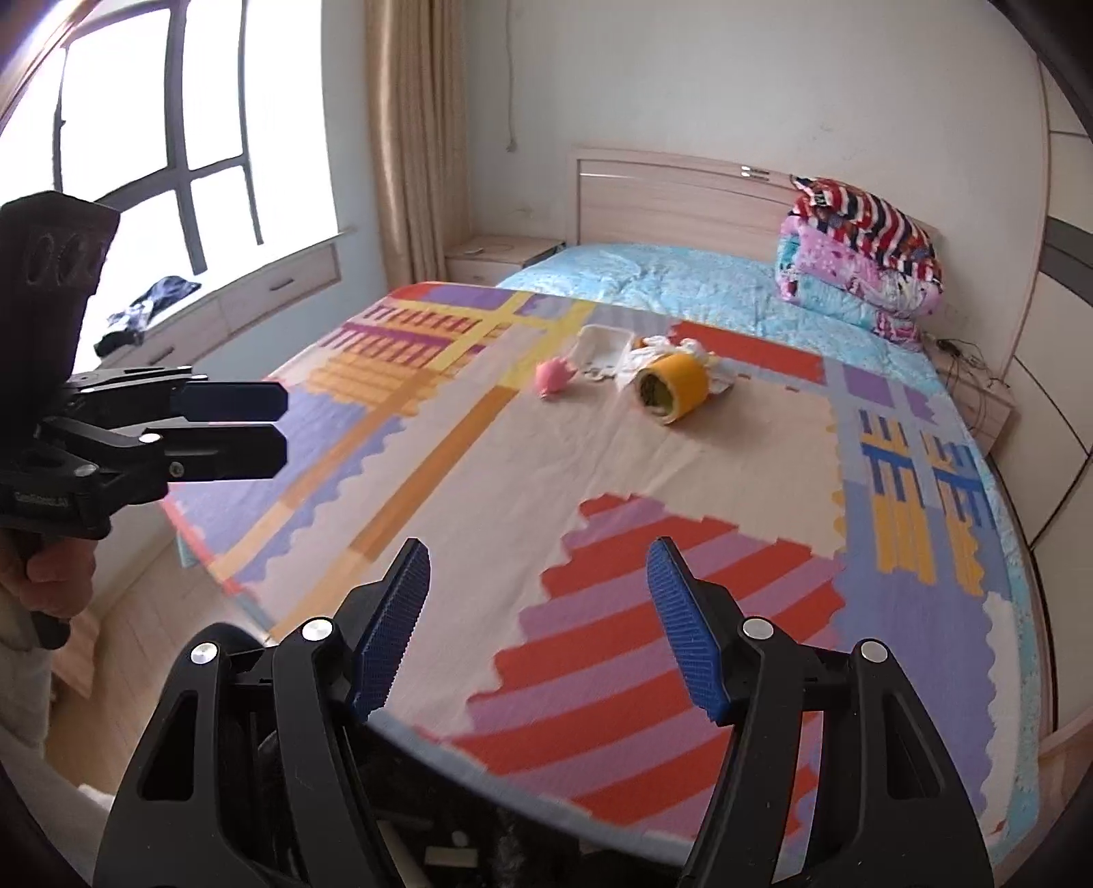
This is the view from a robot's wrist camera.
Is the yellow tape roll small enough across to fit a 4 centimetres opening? No.
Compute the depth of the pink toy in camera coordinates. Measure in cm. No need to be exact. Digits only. 35
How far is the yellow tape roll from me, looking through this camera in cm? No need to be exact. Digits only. 30
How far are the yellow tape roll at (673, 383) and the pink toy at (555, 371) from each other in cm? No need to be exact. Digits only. 10
